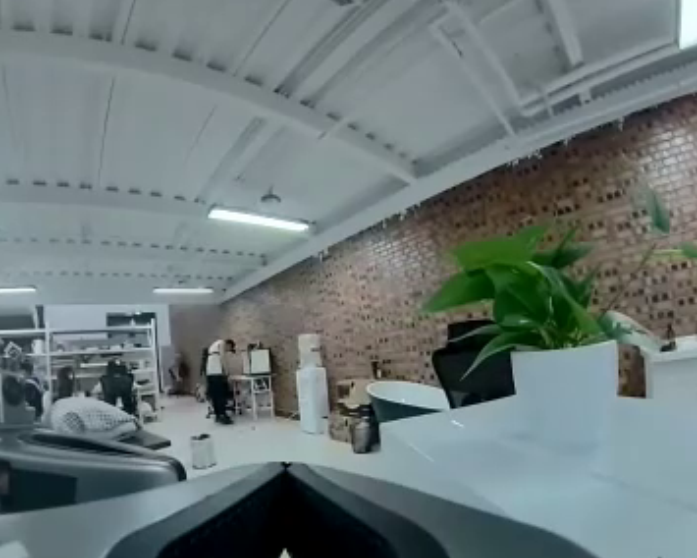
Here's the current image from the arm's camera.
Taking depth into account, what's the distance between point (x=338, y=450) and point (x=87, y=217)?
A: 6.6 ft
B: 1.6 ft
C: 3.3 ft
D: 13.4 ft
D
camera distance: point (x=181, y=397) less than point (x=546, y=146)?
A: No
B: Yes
A
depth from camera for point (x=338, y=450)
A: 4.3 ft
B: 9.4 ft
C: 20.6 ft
B
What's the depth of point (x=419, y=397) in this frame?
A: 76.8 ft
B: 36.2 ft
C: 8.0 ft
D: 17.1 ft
C
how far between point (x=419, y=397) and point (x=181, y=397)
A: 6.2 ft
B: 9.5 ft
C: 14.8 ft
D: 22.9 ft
C
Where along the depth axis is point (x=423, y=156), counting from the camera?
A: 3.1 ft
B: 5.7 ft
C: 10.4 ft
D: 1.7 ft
C
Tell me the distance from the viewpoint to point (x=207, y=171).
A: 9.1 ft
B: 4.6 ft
A
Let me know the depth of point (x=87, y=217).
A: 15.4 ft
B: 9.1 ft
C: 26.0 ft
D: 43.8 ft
B
